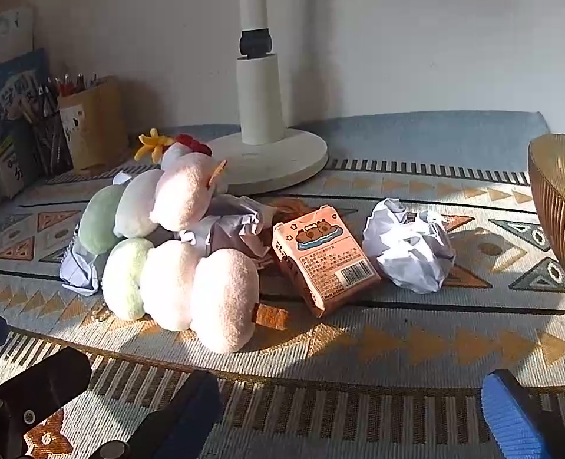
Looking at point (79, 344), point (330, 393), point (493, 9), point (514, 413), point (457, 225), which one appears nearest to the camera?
point (514, 413)

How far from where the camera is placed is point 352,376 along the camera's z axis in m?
0.16

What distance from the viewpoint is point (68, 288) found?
237mm

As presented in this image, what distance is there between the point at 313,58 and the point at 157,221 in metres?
0.30

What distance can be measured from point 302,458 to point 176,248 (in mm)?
126

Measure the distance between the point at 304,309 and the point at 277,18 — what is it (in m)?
0.35

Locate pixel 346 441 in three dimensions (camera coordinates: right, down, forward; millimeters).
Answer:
(25, 91, 136)

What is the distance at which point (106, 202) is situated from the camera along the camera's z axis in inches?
9.02

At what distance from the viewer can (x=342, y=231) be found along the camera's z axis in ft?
0.69

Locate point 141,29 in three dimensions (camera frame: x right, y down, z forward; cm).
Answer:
(-20.8, -28.1, 42.7)

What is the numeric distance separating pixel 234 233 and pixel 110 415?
0.13m

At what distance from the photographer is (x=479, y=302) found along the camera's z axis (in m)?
0.19

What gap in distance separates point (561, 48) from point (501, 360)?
15.49 inches

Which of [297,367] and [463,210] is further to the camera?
[463,210]

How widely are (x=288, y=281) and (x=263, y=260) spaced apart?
2.1 cm

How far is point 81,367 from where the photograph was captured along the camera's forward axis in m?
0.12

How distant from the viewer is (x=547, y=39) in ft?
0.99

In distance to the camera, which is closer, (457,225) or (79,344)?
(79,344)

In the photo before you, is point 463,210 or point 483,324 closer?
point 483,324

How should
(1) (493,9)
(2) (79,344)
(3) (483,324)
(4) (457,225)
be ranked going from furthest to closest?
(1) (493,9) → (4) (457,225) → (2) (79,344) → (3) (483,324)

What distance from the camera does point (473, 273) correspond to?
0.21m

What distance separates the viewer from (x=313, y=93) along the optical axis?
42.9 cm

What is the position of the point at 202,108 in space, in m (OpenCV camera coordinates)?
(-0.114, -0.167, 0.476)
